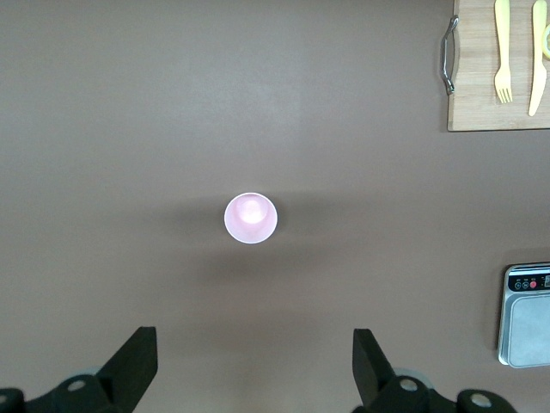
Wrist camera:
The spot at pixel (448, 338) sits 0.640 metres from the camera.
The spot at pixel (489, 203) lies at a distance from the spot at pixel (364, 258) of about 0.247 metres.
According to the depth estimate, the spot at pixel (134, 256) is 0.568 metres from the camera.
